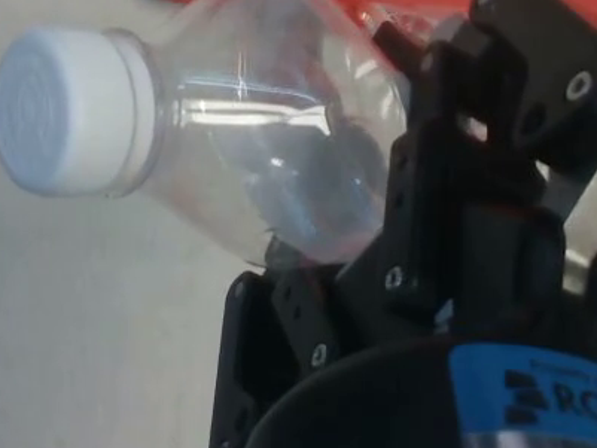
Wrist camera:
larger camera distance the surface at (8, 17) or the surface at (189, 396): surface at (189, 396)
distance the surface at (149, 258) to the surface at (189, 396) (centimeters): 10
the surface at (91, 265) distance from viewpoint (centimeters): 50
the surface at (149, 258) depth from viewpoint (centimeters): 51
